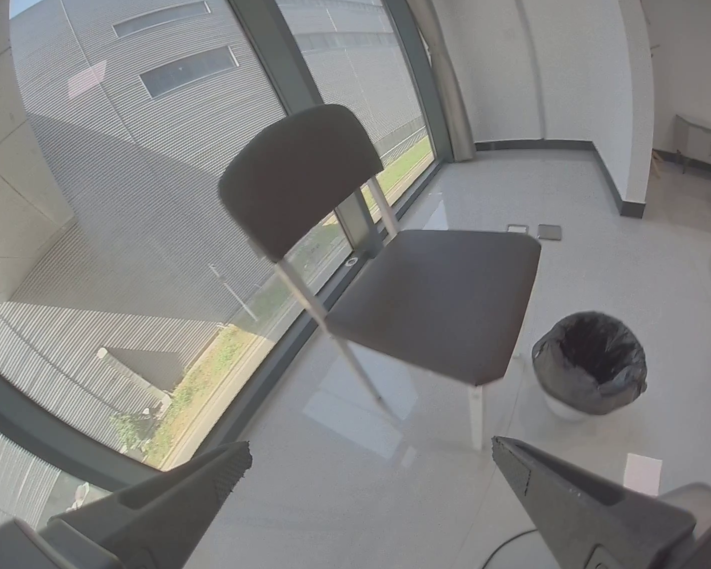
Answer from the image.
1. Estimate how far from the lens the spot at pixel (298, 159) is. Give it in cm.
46.8 cm.
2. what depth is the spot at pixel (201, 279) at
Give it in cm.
85.3 cm.
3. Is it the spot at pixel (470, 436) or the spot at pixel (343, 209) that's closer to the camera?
The spot at pixel (470, 436).
